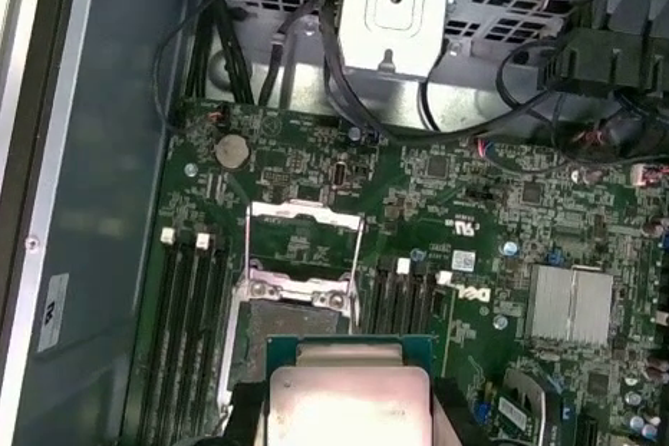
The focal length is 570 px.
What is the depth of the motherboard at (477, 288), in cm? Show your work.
True size ≈ 30.2 cm
Opposite edges: (147, 278), (656, 294)
Size in pixels = sqrt((656 - 147)^2 + (294 - 278)^2) = 509 px
Distance = focal length * true size / size in pixels = 570 * 30.2 / 509 = 33.8 cm
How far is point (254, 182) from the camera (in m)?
0.34
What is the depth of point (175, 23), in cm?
33.4
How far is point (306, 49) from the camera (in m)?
0.36
